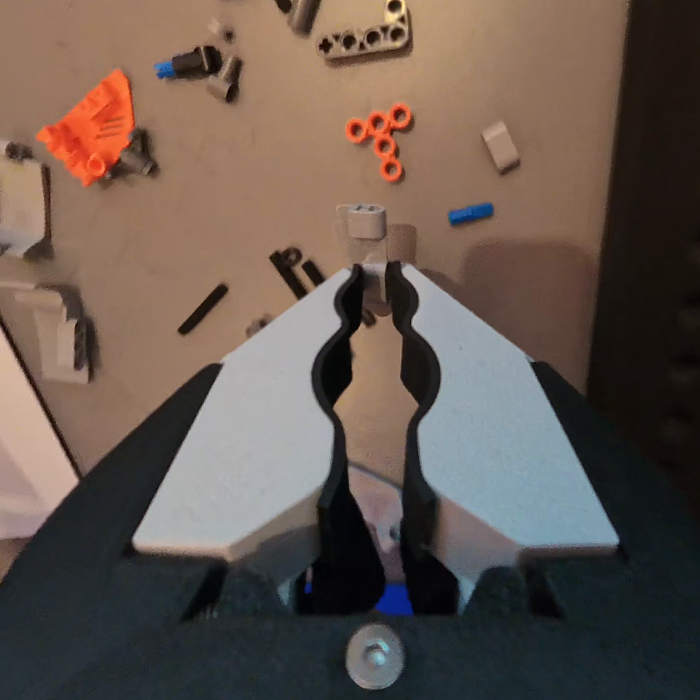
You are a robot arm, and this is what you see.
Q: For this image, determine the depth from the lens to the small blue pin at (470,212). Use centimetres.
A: 16.8 cm
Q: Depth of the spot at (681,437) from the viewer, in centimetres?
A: 16.9 cm
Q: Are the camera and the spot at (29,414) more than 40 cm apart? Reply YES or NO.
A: NO
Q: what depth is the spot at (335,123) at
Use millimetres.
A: 171 mm
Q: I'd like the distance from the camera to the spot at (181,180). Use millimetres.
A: 192 mm
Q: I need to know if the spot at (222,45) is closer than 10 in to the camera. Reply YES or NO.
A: YES
